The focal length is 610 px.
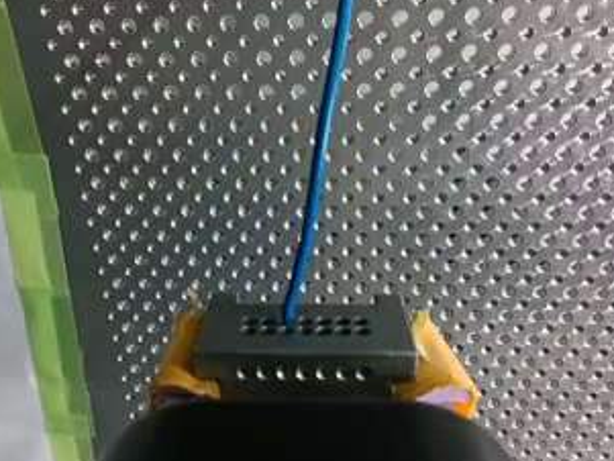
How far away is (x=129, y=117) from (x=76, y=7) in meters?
0.07

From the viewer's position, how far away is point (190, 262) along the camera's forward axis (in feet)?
1.44

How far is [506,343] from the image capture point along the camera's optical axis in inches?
17.54

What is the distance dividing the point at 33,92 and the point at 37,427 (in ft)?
0.98

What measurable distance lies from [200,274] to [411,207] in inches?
6.20

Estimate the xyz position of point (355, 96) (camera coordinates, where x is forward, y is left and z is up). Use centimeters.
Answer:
(37.5, -3.0, 8.1)

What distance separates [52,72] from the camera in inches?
15.20

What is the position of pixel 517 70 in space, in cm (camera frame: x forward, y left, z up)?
(36.1, -12.1, 9.2)

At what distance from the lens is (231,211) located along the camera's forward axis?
1.370ft

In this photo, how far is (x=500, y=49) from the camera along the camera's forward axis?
0.36m

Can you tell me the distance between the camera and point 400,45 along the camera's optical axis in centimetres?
36.0

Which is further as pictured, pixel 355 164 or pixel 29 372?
pixel 29 372

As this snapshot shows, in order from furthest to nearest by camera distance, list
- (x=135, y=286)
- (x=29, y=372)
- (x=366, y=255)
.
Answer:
(x=29, y=372)
(x=135, y=286)
(x=366, y=255)

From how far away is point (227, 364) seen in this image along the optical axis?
0.398 ft

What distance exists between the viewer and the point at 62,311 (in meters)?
0.47

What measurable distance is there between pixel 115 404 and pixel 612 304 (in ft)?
1.28

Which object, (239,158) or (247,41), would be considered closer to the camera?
(247,41)
